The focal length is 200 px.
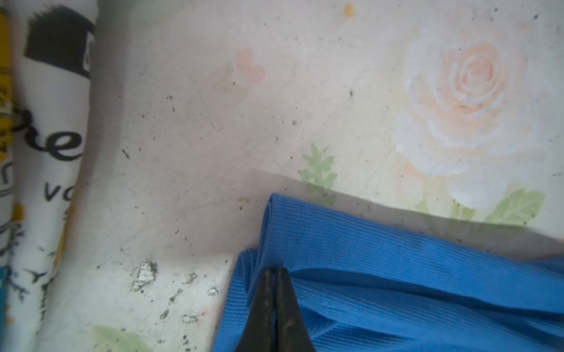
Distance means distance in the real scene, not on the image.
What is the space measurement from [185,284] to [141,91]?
9.6 centimetres

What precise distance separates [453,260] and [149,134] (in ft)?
0.587

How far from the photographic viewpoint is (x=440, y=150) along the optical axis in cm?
12.1

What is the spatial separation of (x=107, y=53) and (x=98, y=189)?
0.197 feet

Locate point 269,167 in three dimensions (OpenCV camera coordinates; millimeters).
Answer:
(-3, -1, 107)

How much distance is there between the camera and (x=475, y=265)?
0.386 ft

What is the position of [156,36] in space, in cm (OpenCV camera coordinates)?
(-5.5, -5.8, 9.2)

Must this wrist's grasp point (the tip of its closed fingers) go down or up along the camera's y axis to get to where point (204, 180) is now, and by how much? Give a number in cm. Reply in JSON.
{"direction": "up", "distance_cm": 4.6}

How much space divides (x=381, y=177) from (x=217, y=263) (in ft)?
0.347

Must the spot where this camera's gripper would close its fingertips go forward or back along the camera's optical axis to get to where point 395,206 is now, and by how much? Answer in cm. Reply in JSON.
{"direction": "forward", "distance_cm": 2.8}

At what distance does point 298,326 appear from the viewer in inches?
2.46

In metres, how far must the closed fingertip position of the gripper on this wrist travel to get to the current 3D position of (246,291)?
0.015

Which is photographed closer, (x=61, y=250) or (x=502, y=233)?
(x=61, y=250)

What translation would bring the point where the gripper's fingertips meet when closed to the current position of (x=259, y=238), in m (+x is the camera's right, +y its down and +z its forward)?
(-0.007, -0.018, 0.008)

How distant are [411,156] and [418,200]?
0.027 metres

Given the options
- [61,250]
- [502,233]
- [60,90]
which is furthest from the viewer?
[502,233]

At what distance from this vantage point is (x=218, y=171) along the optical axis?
0.104 meters

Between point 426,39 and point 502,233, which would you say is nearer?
point 426,39

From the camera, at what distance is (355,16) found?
10.4 centimetres

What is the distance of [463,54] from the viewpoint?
115mm

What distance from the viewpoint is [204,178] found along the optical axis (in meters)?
0.103

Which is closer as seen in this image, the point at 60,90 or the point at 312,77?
the point at 60,90

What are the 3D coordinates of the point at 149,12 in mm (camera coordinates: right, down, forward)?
(-58, -68, 90)

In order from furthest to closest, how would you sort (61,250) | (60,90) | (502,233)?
1. (502,233)
2. (61,250)
3. (60,90)

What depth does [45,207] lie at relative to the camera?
0.245 ft

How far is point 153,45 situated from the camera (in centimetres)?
9.2

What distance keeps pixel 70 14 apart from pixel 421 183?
18.0cm
